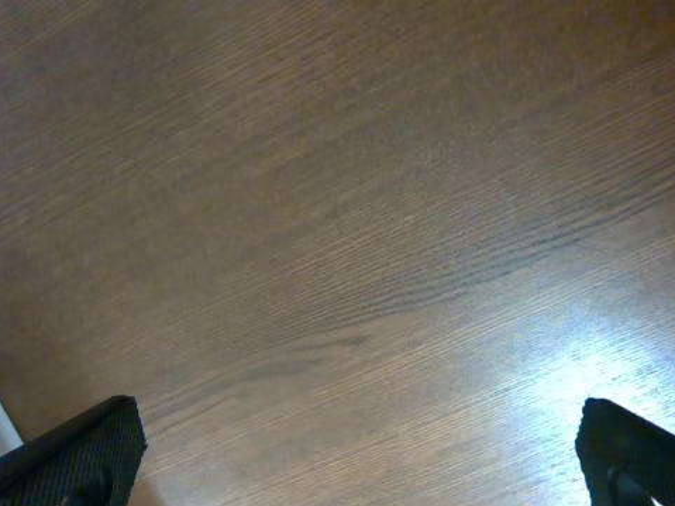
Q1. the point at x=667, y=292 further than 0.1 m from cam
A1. yes

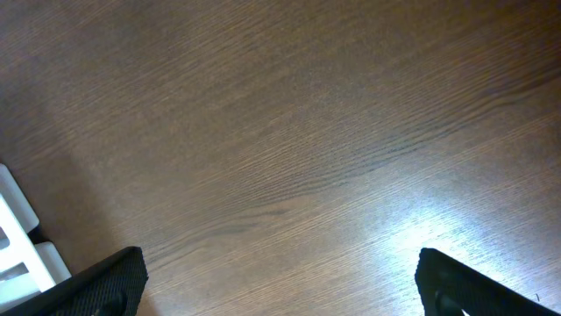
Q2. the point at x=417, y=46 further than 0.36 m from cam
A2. no

